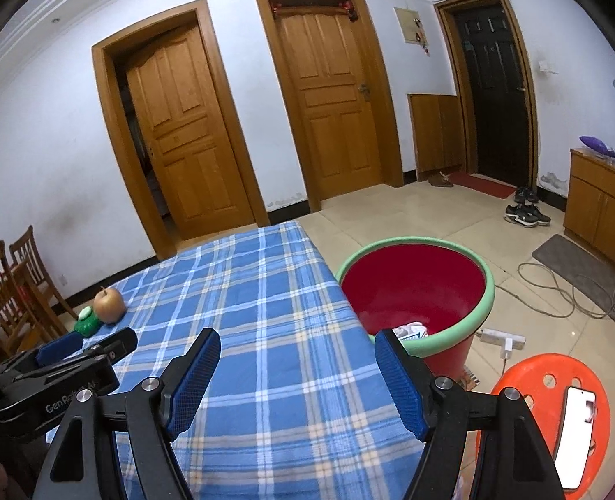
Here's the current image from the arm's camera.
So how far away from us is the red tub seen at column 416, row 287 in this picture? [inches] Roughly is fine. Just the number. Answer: 18
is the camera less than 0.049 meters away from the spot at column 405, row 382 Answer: no
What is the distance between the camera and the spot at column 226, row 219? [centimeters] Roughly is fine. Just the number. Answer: 219
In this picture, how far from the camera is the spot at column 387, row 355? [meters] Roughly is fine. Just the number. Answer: 0.10
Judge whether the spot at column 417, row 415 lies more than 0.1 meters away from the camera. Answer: no
